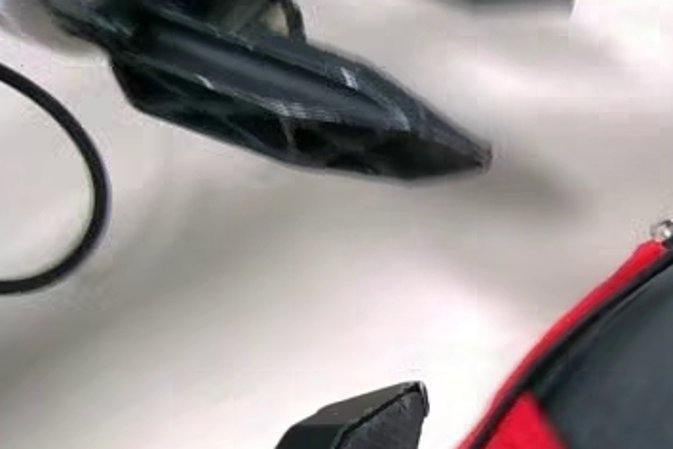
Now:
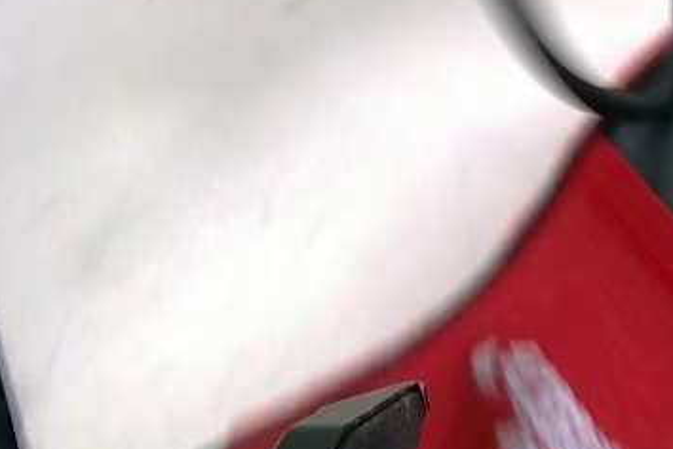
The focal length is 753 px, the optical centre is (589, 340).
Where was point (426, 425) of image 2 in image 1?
on the gripper
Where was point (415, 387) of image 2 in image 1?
on the gripper
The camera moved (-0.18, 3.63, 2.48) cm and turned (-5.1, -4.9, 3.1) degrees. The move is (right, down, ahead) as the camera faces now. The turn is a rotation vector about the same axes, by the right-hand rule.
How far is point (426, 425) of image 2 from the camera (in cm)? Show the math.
In image 1: it moves with the camera, so can't triangulate
Depth by eye ≈ 11.6 cm
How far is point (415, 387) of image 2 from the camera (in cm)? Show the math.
In image 1: it moves with the camera, so can't triangulate
Depth by eye ≈ 10.0 cm
